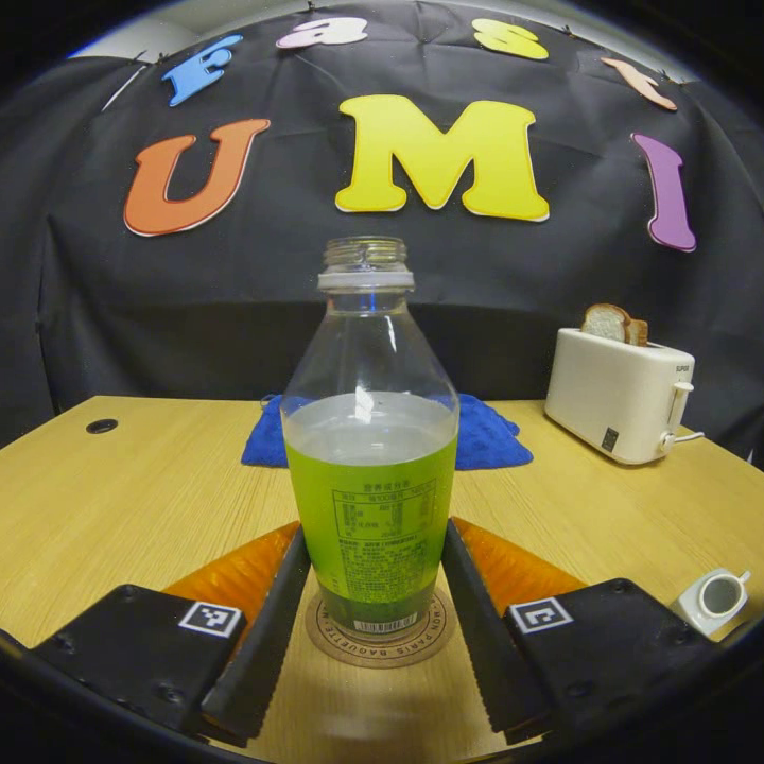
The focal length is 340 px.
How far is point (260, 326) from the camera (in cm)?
45.3
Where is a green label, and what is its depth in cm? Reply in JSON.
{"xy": [374, 507], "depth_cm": 8.7}
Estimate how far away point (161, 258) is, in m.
0.423
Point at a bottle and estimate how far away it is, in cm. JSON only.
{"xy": [368, 401], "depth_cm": 8.9}
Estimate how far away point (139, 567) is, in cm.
16.0
